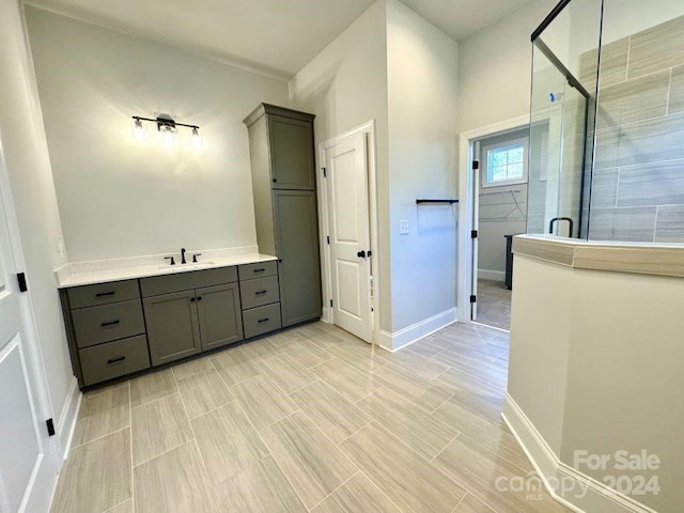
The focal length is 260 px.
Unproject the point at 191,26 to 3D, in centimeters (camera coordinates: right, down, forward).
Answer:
(-142, -217, 249)

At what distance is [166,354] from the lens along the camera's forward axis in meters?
2.40

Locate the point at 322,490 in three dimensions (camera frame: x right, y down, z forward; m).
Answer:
(-0.09, 1.12, 1.26)

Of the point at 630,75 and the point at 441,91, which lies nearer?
the point at 630,75

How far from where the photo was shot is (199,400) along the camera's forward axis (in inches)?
77.6

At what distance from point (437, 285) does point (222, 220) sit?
2.62 metres

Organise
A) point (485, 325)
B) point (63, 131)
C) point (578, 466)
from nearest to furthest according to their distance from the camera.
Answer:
point (578, 466) < point (63, 131) < point (485, 325)

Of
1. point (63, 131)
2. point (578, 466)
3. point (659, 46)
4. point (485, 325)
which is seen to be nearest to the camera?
point (578, 466)

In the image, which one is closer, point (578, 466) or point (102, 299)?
point (578, 466)

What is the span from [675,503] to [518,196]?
4.58 meters

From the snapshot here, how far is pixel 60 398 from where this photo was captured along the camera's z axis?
1.63m

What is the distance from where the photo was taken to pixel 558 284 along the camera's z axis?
120cm

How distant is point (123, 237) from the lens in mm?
2600

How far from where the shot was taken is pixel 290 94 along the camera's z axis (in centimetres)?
352

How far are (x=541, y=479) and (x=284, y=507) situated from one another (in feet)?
4.00

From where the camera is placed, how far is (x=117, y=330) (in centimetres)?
218

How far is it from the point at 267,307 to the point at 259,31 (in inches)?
110

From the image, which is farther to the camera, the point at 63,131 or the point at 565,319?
the point at 63,131

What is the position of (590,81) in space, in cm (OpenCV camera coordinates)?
(193, -136, 205)

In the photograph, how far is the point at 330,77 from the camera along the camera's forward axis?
9.34ft

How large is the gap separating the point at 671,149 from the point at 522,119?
1024 mm

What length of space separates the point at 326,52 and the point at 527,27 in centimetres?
190

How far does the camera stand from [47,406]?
139 centimetres
